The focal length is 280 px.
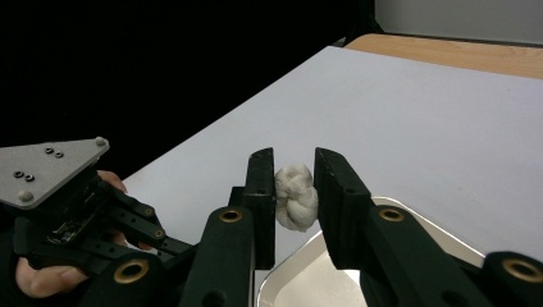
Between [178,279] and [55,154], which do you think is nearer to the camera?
[178,279]

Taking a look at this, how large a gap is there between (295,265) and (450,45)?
418 mm

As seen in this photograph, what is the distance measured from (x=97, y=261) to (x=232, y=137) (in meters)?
0.286

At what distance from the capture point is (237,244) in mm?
62

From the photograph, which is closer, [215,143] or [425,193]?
[425,193]

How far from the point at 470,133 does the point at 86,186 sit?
349 mm

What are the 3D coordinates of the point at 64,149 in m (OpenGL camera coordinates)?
(-0.132, 0.003, -0.177)

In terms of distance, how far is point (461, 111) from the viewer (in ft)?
1.014

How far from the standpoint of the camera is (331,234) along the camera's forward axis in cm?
8.5

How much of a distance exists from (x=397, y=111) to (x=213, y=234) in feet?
1.117

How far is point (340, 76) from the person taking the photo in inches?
18.62

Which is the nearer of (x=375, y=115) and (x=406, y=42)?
(x=375, y=115)

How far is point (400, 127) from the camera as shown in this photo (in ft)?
1.077

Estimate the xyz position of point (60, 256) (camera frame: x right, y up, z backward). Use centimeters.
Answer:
(-14.4, -7.1, -18.9)

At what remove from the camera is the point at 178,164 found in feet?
1.503

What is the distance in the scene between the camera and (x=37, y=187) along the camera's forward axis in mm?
158

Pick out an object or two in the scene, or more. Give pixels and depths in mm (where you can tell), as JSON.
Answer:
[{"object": "tray", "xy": [333, 269]}, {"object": "white knot", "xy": [295, 196], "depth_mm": 96}]

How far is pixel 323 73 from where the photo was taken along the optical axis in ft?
1.645
